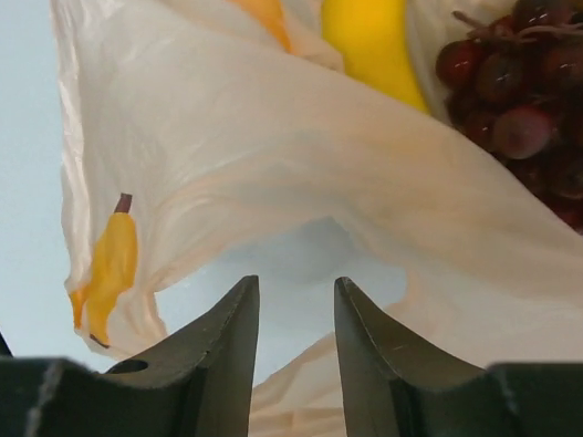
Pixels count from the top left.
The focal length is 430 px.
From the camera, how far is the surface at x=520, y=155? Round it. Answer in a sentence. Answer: The distance from the camera to the surface at x=520, y=155 is 6 in.
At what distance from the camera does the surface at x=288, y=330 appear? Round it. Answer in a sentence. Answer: From the viewpoint of this photo, the surface at x=288, y=330 is 9 in away.
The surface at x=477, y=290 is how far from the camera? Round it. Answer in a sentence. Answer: The camera is separated from the surface at x=477, y=290 by 8 in.
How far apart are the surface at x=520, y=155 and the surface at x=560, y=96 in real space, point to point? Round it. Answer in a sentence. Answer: The segment joining the surface at x=520, y=155 and the surface at x=560, y=96 has a length of 1 in.
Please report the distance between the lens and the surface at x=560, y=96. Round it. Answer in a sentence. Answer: The estimated depth of the surface at x=560, y=96 from the camera is 6 in.
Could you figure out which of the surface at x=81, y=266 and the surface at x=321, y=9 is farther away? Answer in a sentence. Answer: Of the surface at x=81, y=266 and the surface at x=321, y=9, the camera is farther from the surface at x=81, y=266.
